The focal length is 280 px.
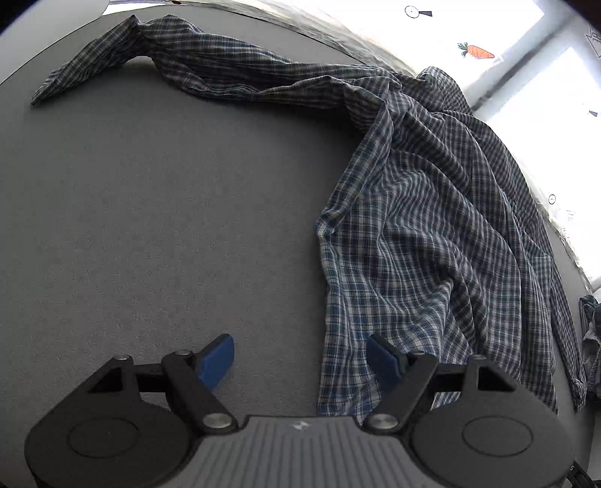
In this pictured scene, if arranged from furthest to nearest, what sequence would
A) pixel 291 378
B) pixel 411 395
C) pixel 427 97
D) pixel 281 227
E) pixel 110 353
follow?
pixel 427 97
pixel 281 227
pixel 291 378
pixel 110 353
pixel 411 395

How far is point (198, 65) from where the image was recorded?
0.234 m

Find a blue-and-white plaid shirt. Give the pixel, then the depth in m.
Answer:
(432,233), 0.267 m

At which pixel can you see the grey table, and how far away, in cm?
[158,225], 18.4 cm

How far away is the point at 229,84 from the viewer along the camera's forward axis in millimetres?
251

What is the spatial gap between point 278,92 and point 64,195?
22.4 centimetres

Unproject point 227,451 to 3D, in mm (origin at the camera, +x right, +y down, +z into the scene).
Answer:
(-15, 37, 51)

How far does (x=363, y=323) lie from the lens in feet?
0.694

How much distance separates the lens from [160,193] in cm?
19.3

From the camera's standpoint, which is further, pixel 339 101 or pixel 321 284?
pixel 339 101

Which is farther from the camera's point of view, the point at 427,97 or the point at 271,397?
the point at 427,97

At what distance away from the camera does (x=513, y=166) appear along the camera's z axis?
0.386m

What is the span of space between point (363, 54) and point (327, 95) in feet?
0.947

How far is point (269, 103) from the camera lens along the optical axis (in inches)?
10.70

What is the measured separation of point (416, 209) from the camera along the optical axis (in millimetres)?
273

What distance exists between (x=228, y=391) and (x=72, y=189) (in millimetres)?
194

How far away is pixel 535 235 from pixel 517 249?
0.196m

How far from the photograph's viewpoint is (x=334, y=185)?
25.9cm

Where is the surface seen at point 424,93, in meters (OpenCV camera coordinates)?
(0.192, -0.281, 0.347)
